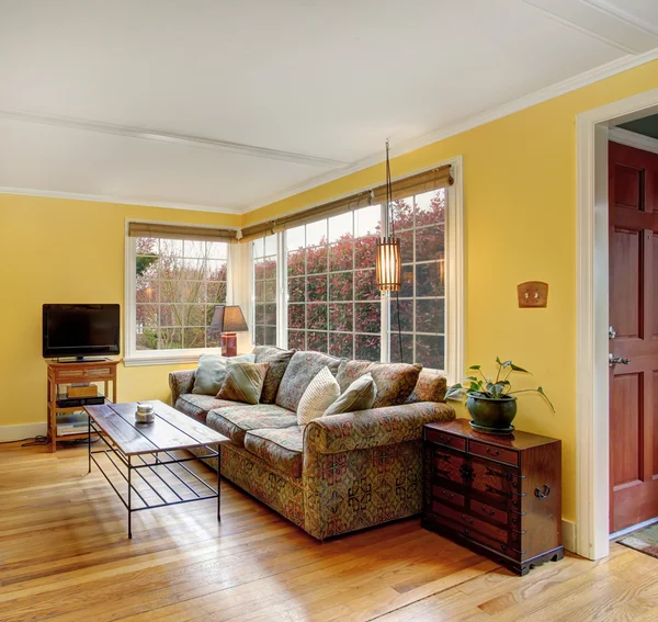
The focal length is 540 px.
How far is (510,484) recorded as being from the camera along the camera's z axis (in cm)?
256

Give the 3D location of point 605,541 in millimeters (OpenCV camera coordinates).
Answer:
(1400, 1165, 2711)

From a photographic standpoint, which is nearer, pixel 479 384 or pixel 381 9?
pixel 381 9

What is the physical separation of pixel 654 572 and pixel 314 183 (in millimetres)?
3749

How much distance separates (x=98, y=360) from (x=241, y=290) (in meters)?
1.72

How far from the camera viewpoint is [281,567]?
2584 millimetres

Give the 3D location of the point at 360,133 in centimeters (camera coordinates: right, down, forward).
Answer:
(21, -118, 357)

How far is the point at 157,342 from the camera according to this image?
18.8ft

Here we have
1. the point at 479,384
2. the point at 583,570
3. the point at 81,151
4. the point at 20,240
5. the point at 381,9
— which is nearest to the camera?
the point at 381,9

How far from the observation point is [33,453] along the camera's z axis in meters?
4.60

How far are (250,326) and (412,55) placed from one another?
4.15 meters

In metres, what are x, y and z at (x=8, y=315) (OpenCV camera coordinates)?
(-3.00, 0.04, 5.02)

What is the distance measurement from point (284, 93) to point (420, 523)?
8.31 feet

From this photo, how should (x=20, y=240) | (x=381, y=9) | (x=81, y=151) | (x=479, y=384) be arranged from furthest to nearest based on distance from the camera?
(x=20, y=240) > (x=81, y=151) > (x=479, y=384) > (x=381, y=9)

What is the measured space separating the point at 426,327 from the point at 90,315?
333cm

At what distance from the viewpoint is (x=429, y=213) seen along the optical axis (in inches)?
144

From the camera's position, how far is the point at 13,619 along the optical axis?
215 centimetres

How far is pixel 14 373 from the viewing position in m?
5.05

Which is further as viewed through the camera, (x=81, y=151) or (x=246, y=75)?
(x=81, y=151)

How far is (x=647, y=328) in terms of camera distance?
310 centimetres

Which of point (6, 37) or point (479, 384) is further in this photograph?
point (479, 384)

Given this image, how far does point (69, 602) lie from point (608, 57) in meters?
3.41

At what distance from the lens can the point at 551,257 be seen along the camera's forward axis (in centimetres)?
286
